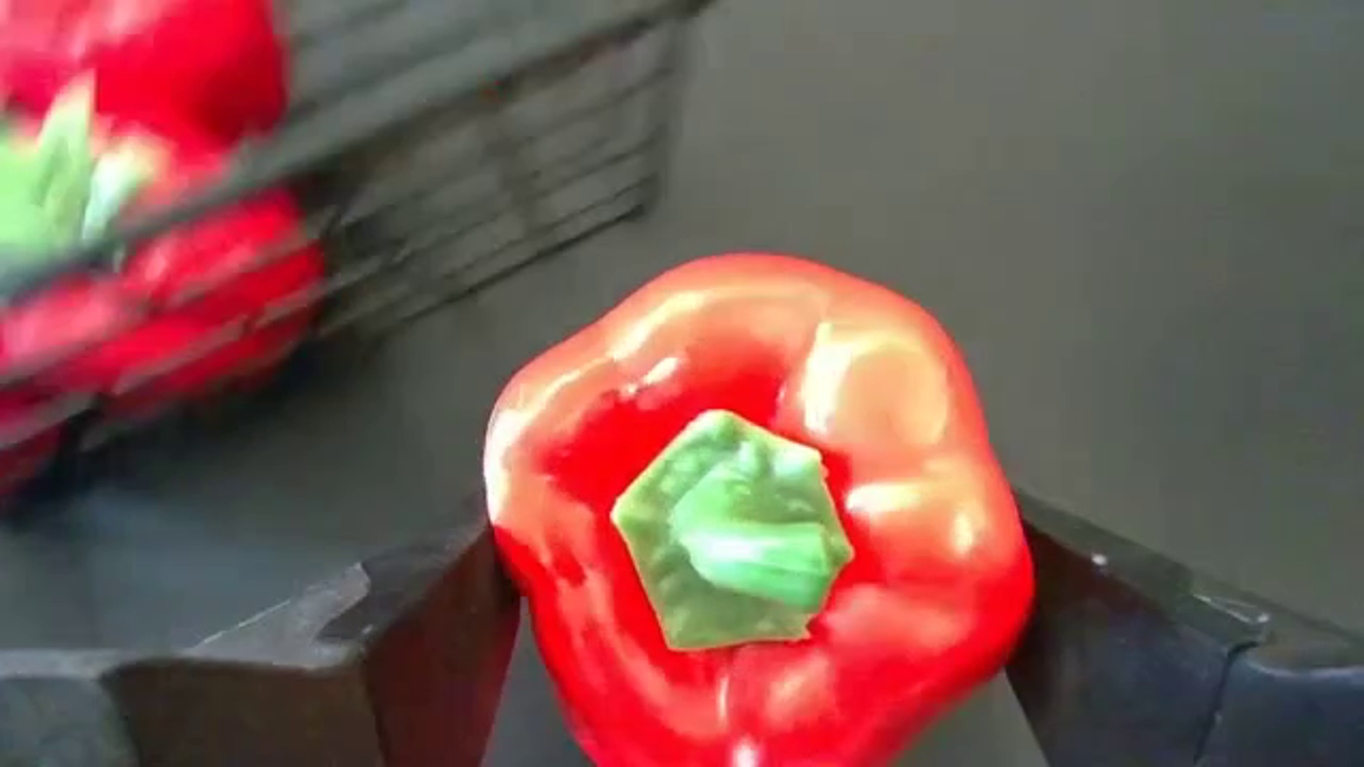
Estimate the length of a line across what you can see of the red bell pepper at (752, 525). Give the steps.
Real size ~ 5.9 cm
Endpoints: (531, 604), (987, 442)
Size in the image = sqrt((987 - 531)**2 + (604 - 442)**2) = 484 px
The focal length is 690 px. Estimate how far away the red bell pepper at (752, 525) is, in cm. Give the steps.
Distance from the camera = focal length * real size / size in the image = 690 * 5.9 / 484 = 8.4 cm
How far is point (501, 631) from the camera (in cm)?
9.0
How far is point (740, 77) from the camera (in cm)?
21.7
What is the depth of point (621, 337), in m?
0.09
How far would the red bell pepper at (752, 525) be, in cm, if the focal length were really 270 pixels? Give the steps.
Distance from the camera = focal length * real size / size in the image = 270 * 5.9 / 484 = 3.3 cm
